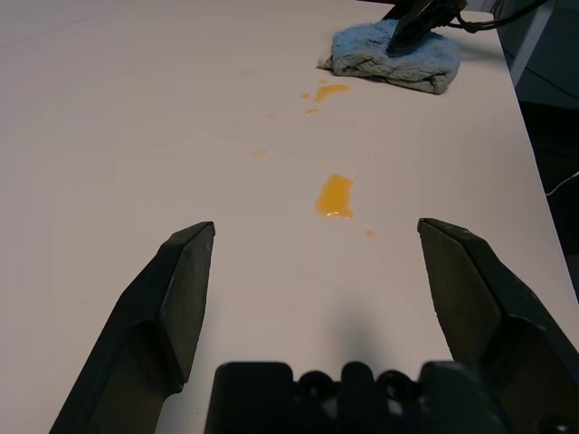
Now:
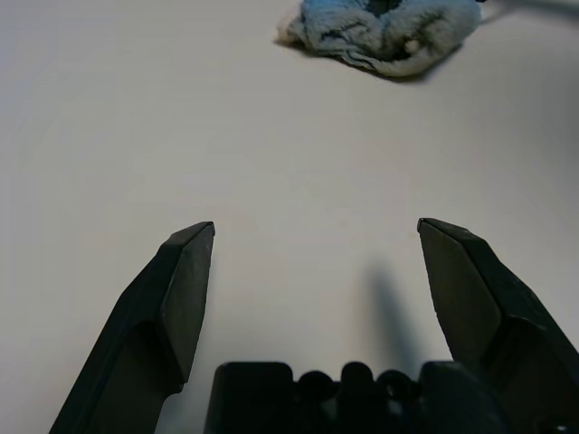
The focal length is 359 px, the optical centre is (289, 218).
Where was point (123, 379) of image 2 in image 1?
on the gripper
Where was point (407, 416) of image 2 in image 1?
on the gripper
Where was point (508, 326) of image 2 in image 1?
on the gripper
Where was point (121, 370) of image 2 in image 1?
on the gripper
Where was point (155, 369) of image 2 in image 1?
on the gripper
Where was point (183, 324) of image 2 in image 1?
on the gripper
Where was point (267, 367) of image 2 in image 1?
on the gripper
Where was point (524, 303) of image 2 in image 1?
on the gripper
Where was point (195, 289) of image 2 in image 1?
on the gripper
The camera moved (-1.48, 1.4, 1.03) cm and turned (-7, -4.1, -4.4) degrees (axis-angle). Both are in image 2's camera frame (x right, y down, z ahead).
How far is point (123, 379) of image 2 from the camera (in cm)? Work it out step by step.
Same point in image 1: it moves with the camera, so can't triangulate
Estimated depth ≈ 6.5 cm
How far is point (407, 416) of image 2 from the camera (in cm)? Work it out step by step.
Same point in image 1: it moves with the camera, so can't triangulate
Estimated depth ≈ 5.5 cm
